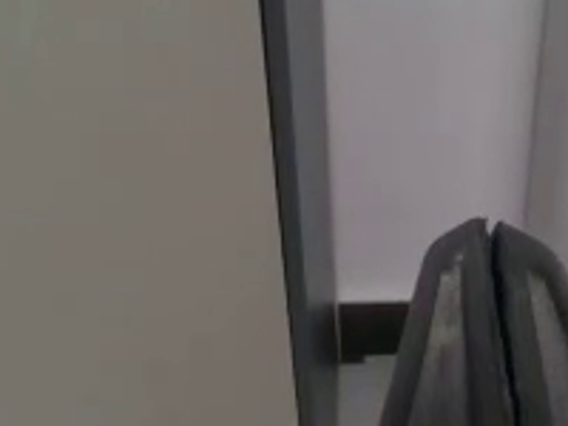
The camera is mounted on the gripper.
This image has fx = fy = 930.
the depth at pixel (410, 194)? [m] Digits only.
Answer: 0.677
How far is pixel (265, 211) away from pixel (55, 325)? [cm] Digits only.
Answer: 11.9
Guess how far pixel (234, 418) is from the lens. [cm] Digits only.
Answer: 48.0
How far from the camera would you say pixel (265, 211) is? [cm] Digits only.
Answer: 40.7
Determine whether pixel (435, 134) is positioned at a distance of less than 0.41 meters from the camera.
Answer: No
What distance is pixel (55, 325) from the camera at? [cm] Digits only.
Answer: 44.8
